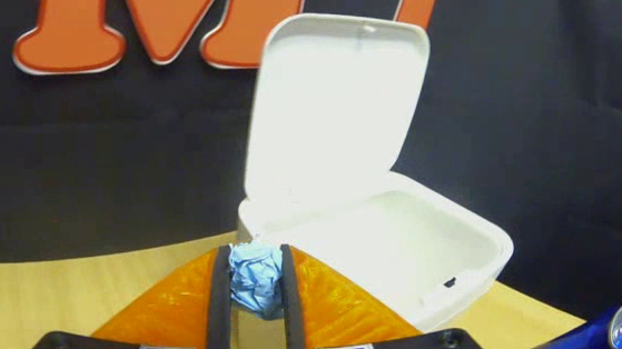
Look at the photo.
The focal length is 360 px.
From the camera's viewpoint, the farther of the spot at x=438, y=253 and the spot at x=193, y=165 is the spot at x=193, y=165.
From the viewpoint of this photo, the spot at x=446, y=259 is 0.39 m away.
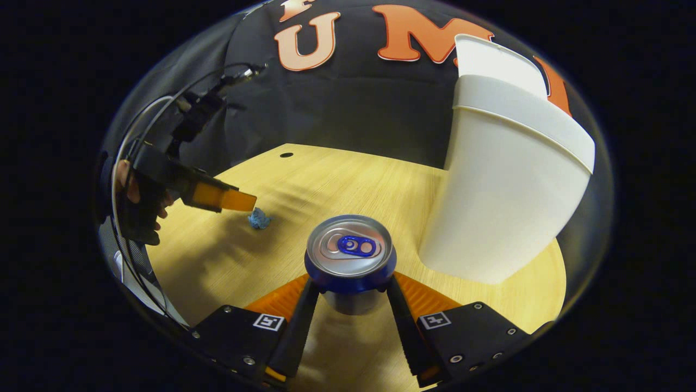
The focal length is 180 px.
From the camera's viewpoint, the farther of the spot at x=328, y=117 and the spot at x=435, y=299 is the spot at x=328, y=117.
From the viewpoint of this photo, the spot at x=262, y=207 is 0.36 m away.
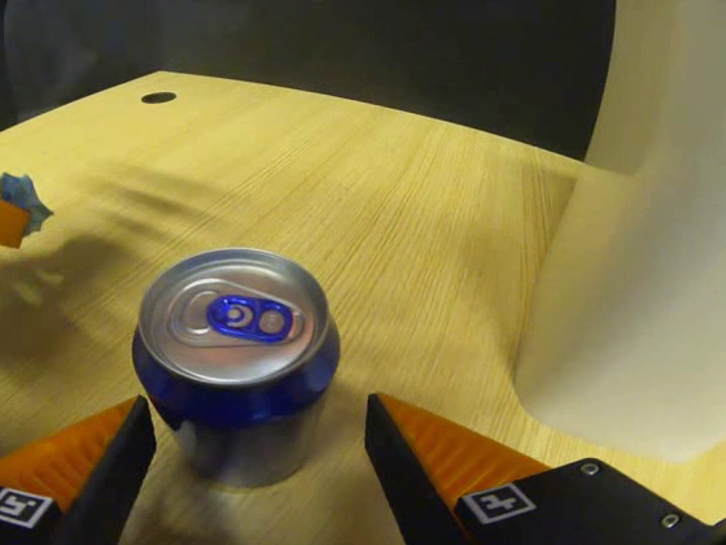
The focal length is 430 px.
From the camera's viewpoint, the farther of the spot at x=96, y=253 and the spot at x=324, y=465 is the spot at x=96, y=253.
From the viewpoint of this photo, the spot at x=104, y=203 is 0.31 m away.
